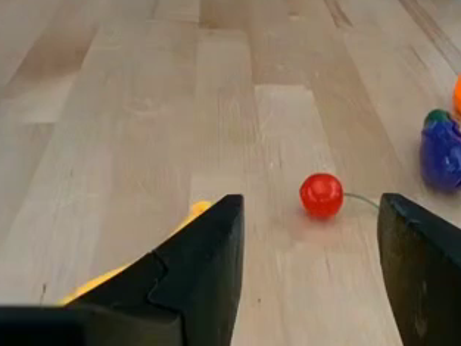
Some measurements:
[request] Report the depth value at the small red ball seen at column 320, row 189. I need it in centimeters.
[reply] about 26.6 cm
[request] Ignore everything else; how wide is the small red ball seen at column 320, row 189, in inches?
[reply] about 0.9 in
